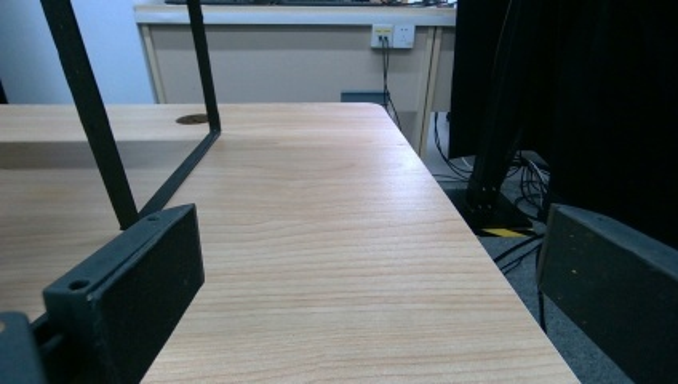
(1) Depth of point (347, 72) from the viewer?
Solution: Depth: 1.4 m.
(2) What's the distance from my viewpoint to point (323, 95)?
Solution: I'd estimate 1.5 m.
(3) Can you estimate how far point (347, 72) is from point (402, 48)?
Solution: Roughly 0.2 m in a straight line.
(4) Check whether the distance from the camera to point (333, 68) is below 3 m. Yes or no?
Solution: Yes.
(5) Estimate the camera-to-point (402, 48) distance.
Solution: Maybe 1.4 m.
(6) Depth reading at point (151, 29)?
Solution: The depth is 1.3 m.
